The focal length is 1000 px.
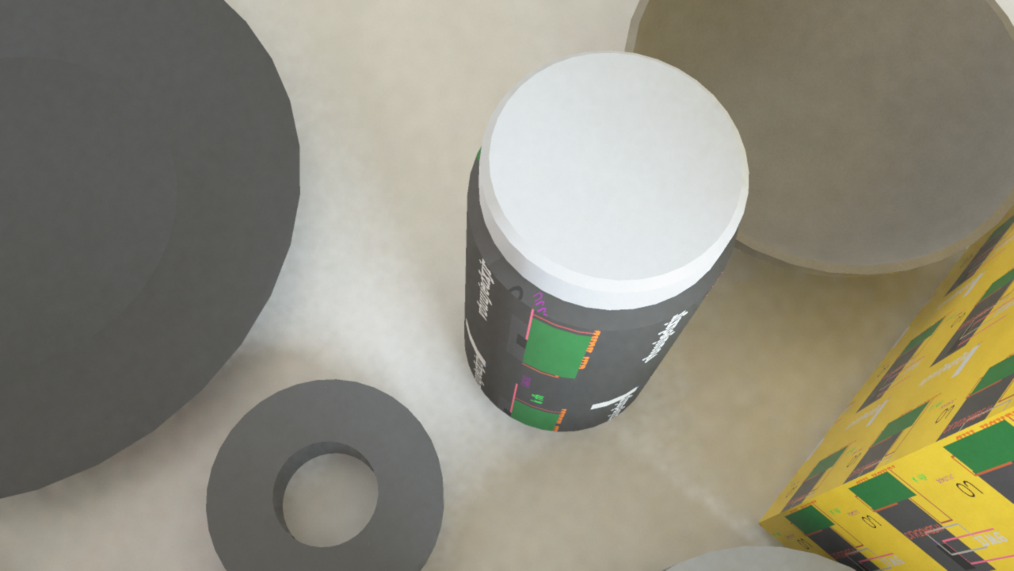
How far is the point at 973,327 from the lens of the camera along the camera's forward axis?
0.833ft

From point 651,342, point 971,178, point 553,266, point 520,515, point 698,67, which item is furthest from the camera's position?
point 698,67

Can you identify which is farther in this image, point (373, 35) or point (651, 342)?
point (373, 35)

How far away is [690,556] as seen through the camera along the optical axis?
32.1 cm

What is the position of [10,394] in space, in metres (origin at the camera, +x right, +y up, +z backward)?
(-0.160, -0.035, -0.322)

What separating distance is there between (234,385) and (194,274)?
4.0 centimetres

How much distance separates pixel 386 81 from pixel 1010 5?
0.834ft

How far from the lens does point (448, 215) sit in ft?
1.18

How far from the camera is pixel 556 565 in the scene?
31.8cm

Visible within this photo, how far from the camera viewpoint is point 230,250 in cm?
33.7

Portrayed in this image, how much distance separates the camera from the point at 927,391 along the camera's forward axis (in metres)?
0.25

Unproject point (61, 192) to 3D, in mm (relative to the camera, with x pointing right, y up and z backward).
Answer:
(-157, 33, -351)

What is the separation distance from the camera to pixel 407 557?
0.30m

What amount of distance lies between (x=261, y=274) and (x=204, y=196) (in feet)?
0.14

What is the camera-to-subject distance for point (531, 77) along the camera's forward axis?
0.23 metres

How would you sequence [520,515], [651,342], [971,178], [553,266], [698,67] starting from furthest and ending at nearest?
[698,67], [971,178], [520,515], [651,342], [553,266]

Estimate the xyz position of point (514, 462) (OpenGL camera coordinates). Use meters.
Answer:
(0.002, -0.059, -0.329)

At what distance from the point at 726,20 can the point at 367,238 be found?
15.8cm

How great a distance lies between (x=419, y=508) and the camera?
304 millimetres

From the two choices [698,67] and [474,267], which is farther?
[698,67]

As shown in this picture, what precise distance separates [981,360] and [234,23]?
271mm

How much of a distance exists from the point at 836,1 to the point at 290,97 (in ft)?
0.69
